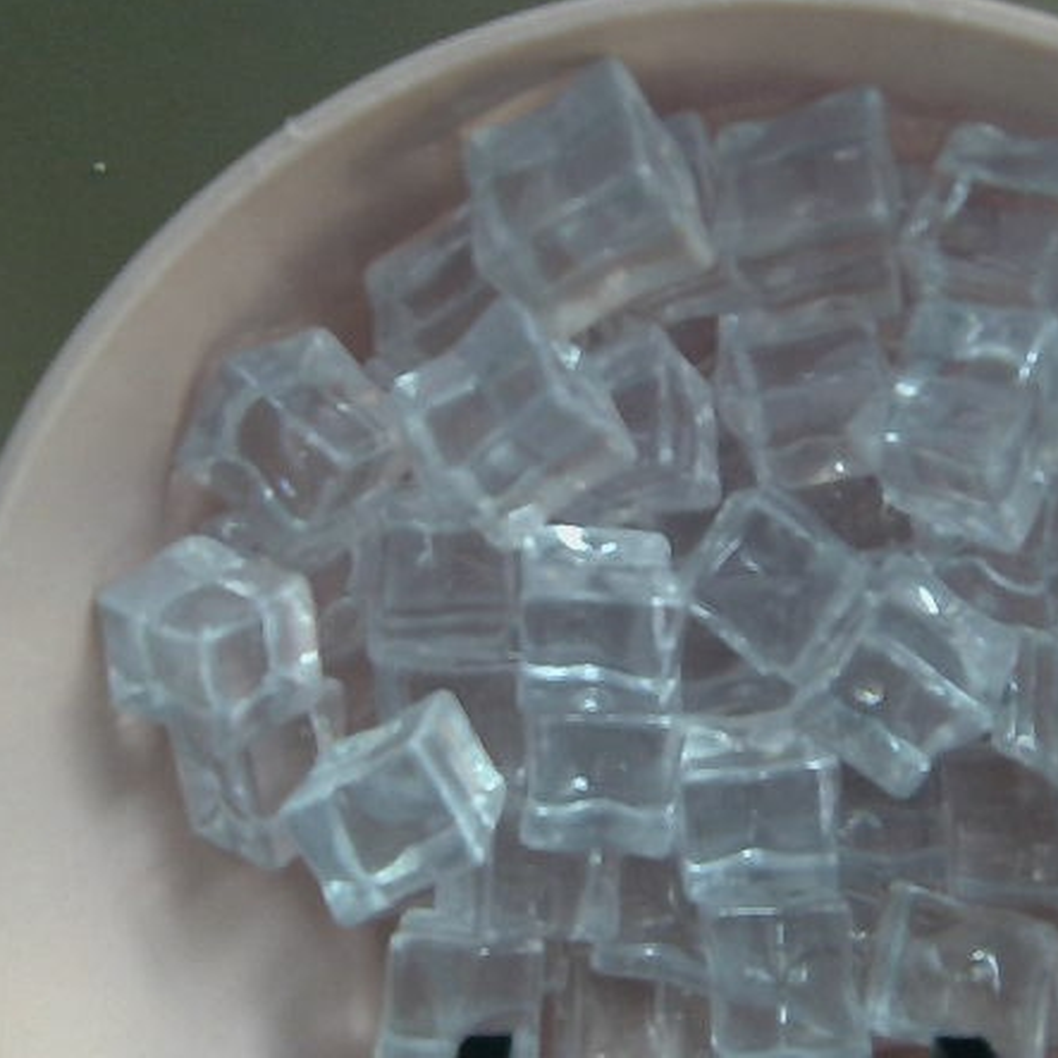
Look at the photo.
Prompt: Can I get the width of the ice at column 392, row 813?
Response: 1.1 inches

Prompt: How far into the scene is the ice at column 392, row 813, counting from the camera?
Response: 6.2 inches

